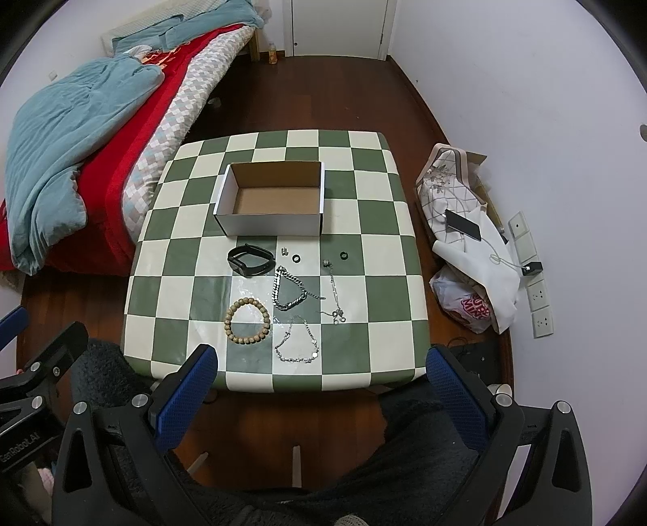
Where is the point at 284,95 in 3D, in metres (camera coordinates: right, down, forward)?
(-0.244, -1.188, 1.324)

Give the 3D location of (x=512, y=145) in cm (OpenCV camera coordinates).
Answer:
(72.1, -49.1, 63.6)

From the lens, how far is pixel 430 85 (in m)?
1.126

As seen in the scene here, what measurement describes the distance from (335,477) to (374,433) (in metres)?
0.212

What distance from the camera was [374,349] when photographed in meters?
0.380

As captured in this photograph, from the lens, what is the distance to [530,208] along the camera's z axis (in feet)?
2.030

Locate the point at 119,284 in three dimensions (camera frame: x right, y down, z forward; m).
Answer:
(-0.901, 0.040, 0.841)

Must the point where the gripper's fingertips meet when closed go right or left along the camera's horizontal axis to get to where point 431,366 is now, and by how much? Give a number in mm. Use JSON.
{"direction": "right", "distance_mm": 49}

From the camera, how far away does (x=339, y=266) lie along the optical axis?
0.427m

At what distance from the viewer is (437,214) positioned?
2.567 ft

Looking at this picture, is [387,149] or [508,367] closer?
[387,149]

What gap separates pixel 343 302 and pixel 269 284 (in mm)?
126

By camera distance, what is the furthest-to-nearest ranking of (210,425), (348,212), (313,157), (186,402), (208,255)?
(210,425) → (313,157) → (348,212) → (208,255) → (186,402)

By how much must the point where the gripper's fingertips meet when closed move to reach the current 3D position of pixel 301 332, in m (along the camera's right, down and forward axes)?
(-0.034, 0.054, 0.257)

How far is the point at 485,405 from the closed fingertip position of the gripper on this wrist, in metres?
0.086

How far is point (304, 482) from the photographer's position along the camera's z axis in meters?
0.626

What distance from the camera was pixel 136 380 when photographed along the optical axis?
32.9 centimetres

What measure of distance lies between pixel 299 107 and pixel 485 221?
3.960 ft

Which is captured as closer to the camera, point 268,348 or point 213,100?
point 268,348

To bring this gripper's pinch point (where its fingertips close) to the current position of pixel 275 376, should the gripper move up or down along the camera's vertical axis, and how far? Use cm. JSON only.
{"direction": "down", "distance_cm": 12.0}

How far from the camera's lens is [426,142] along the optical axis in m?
1.206

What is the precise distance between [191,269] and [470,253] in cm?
77.3

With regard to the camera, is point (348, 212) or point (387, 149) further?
point (387, 149)

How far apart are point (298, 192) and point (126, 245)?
494 millimetres

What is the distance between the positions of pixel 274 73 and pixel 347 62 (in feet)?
2.201

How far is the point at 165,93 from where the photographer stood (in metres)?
0.595

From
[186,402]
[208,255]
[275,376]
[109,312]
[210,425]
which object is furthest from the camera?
[109,312]
